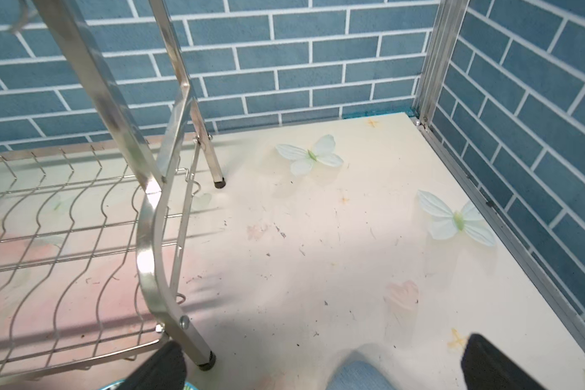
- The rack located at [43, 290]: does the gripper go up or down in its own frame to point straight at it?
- Down.
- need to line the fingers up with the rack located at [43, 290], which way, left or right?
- Left.
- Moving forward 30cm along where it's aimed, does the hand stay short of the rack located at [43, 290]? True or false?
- False.
